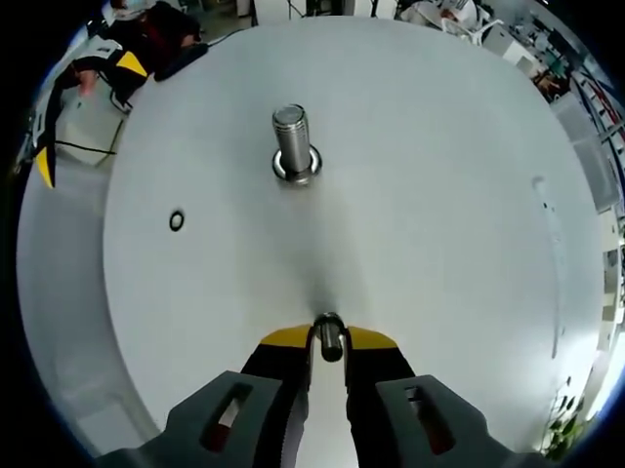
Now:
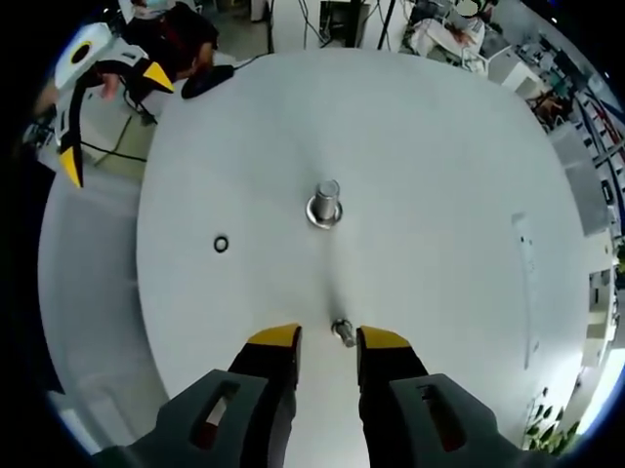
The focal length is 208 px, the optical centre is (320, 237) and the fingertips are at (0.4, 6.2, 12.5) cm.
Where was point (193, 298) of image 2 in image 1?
[154, 288]
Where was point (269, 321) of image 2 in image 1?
[239, 310]
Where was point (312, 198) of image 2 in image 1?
[282, 149]
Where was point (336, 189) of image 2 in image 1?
[299, 113]
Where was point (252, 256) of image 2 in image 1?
[212, 231]
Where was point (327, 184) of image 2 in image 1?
[288, 111]
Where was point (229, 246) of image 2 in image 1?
[184, 222]
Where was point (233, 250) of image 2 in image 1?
[191, 225]
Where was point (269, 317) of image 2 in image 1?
[235, 306]
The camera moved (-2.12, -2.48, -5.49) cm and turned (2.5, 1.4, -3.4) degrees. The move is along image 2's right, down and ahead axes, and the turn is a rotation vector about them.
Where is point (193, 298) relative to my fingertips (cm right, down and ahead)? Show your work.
Match in image 1: (154, 288)
Lens distortion: too large to triangulate
Estimated depth ≈ 19.4 cm
Right of the camera ≈ -14.2 cm
Down from the camera ≈ 6.9 cm
From the fingertips = (right, down, depth) - fingertips = (-14.2, 6.9, 19.4) - (0.4, 6.2, 12.5) = (-14.6, 0.7, 6.9) cm
Between the fingers? no
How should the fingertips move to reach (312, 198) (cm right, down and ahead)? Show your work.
Match in image 1: (282, 149)
Lens distortion: too large to triangulate
Estimated depth ≈ 21.0 cm
Right of the camera = (x - centre x) × depth / focal length = (312 - 320) × 21.0 / 208 = -0.8 cm
Down from the camera = (y - centre y) × depth / focal length = (198 - 237) × 21.0 / 208 = -3.9 cm
From the fingertips = (right, down, depth) - fingertips = (-0.8, -3.9, 21.0) - (0.4, 6.2, 12.5) = (-1.2, -10.1, 8.5) cm
Between the fingers? no
